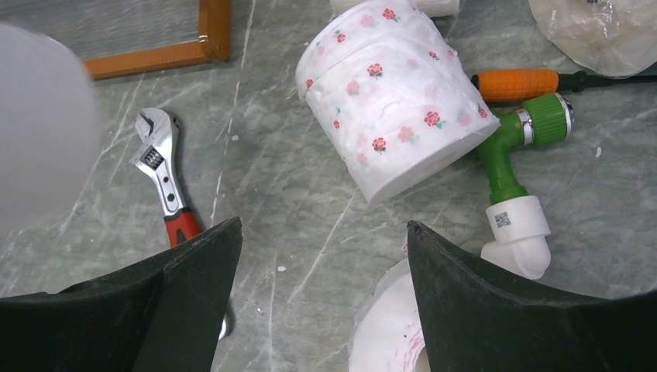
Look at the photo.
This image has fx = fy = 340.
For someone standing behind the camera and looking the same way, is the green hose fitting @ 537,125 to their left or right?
Right
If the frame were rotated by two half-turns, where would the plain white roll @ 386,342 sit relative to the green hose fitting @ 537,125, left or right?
Left
